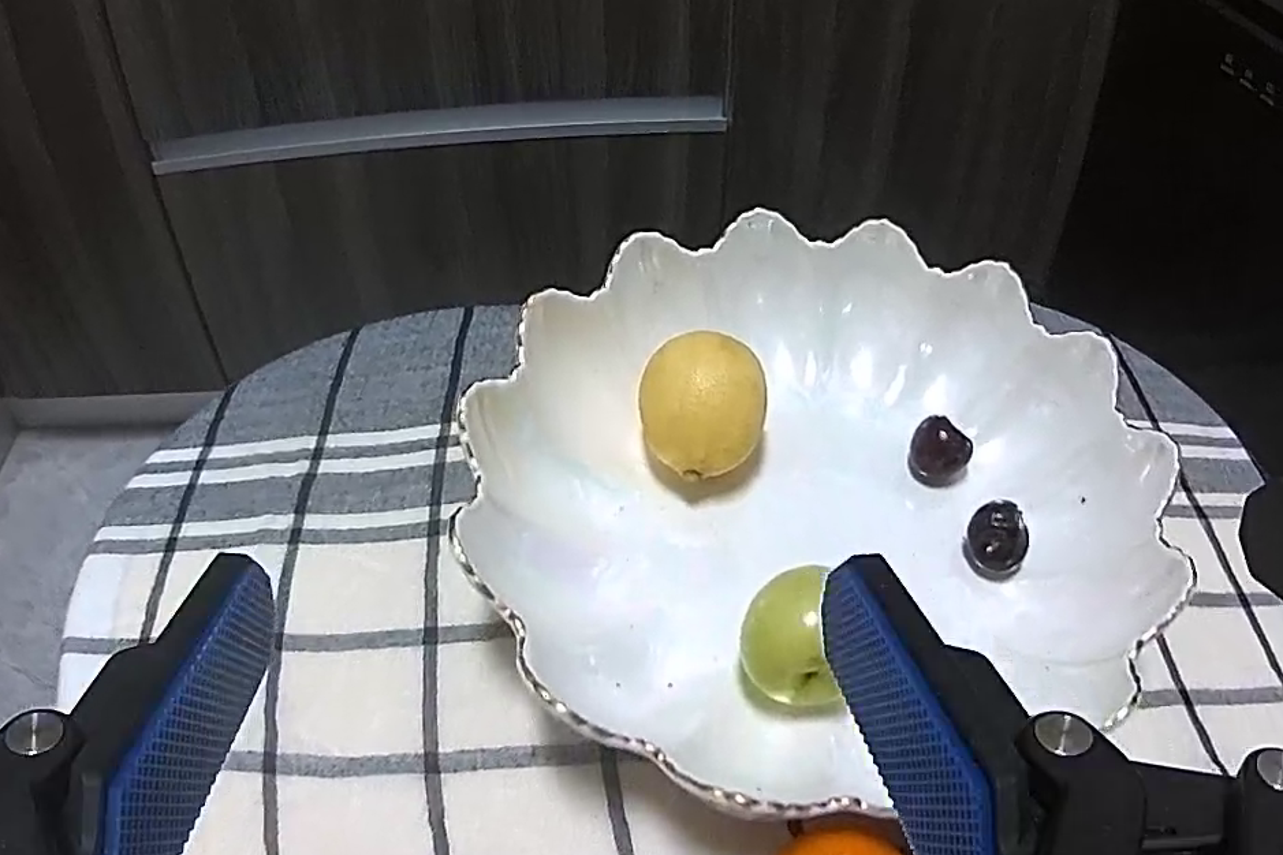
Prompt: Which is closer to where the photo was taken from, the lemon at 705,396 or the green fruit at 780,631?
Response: green fruit

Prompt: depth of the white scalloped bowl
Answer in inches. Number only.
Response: 12.6

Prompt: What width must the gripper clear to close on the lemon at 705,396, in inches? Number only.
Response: 2.0

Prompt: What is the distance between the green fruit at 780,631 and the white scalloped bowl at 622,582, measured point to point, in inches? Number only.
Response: 3.2

